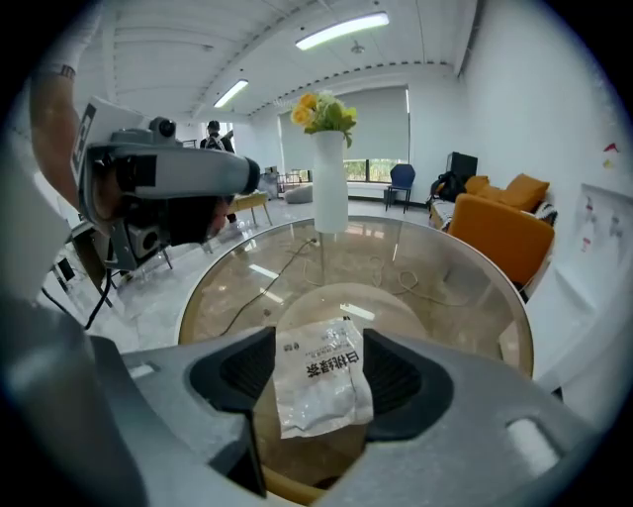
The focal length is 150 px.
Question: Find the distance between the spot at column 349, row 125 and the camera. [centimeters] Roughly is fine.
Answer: 27

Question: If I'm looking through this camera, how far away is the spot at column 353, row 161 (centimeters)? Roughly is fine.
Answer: 339

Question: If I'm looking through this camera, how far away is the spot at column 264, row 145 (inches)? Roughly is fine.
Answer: 159

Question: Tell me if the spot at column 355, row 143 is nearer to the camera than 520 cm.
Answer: Yes.

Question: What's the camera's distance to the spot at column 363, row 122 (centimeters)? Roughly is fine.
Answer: 267

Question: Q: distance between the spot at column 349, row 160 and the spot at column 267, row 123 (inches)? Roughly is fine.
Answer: 113

